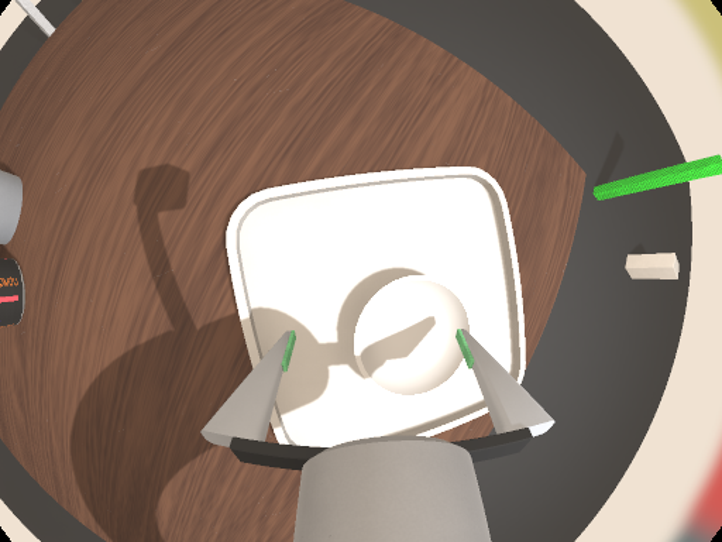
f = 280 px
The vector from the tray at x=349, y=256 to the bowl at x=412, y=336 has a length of 7 centimetres.
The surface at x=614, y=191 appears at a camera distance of 104 centimetres.
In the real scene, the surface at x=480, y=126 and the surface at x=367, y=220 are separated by 13 centimetres, point to point.
